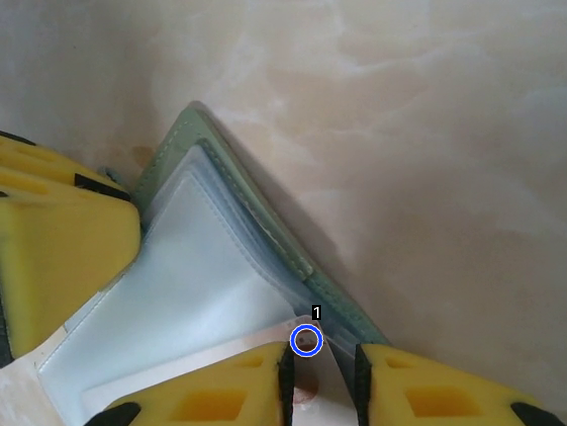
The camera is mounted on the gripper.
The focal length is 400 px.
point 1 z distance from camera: 10.5 centimeters
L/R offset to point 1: left 0.5 centimeters
